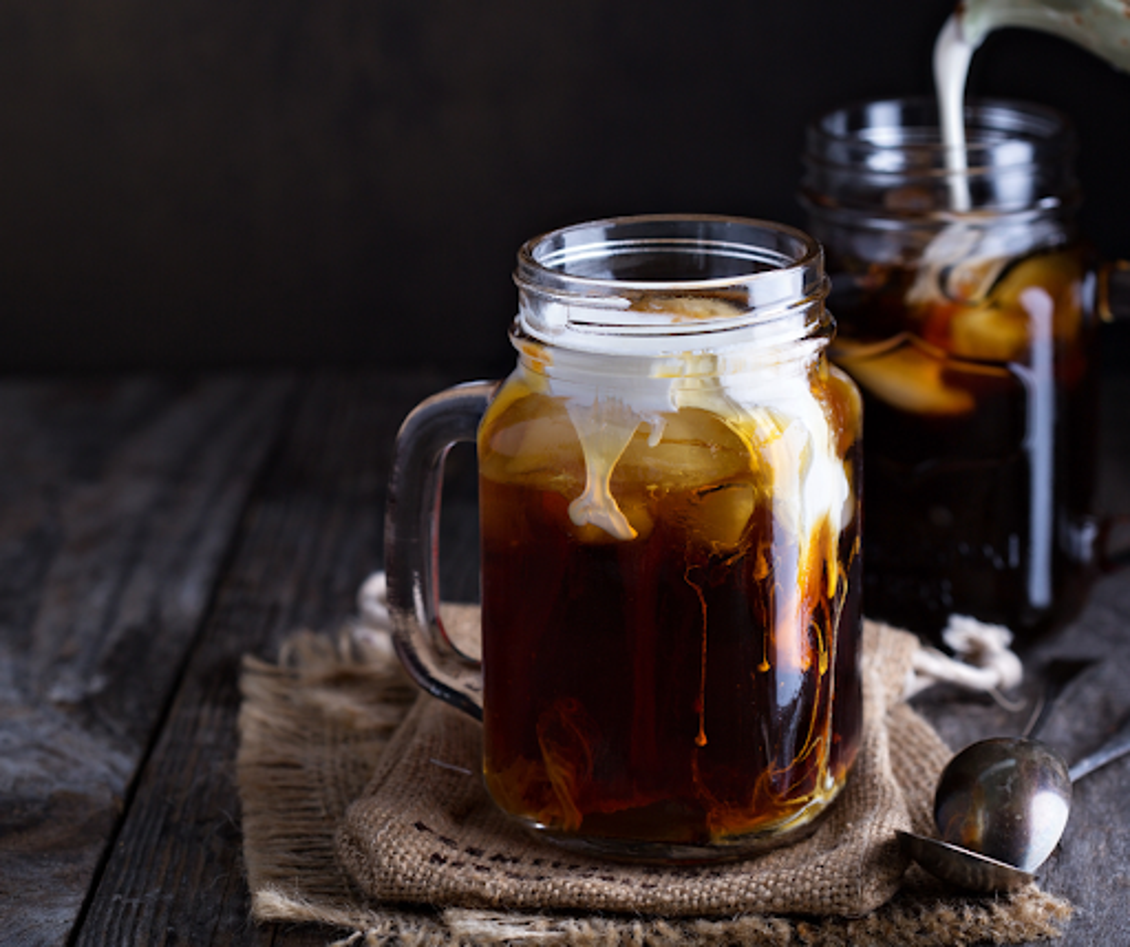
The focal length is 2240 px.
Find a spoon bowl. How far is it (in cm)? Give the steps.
Pixel: (1005, 800)
Edges: (934, 802), (1069, 800)
Span in the image = sqrt((1069 - 934)^2 + (802 - 800)^2) = 135 px
Real span: about 2.8 cm
Depth = focal length * real span / span in the image = 2240 * 2.8 / 135 = 46.5 cm
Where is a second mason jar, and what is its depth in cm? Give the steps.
Pixel: (667, 544)
Edges: (654, 857), (676, 217)
Span in the image = sqrt((676 - 654)^2 + (857 - 217)^2) = 640 px
Real span: about 13.1 cm
Depth = focal length * real span / span in the image = 2240 * 13.1 / 640 = 45.9 cm
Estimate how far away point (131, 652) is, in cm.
60.9
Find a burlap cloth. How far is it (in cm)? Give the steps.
Pixel: (477, 875)
Edges: (239, 782), (1067, 908)
Span in the image = sqrt((1067 - 239)^2 + (908 - 782)^2) = 838 px
Real span: about 17.8 cm
Depth = focal length * real span / span in the image = 2240 * 17.8 / 838 = 47.6 cm
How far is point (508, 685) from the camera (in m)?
0.473
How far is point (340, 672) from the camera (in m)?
0.577
